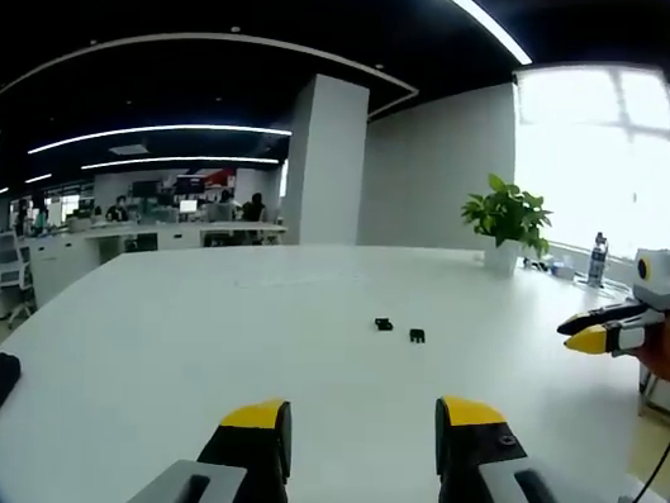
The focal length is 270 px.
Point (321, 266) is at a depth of seventy-one centimetres.
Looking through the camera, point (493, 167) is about two hundred fourteen centimetres away.
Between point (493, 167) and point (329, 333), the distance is two hundred fifty-three centimetres.
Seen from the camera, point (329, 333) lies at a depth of thirty-two centimetres.
